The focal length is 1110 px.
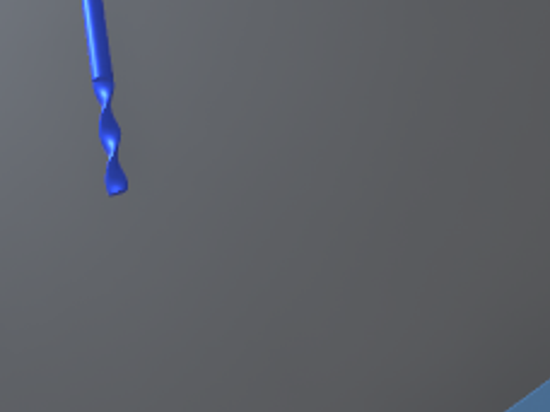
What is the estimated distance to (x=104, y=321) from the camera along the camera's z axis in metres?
0.36

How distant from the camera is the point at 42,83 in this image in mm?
389

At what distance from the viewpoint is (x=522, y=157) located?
0.32 meters

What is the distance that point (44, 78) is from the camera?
0.39m

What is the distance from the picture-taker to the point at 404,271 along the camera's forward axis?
1.060ft

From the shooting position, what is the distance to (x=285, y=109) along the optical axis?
1.150 ft

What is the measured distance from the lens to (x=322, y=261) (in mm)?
334
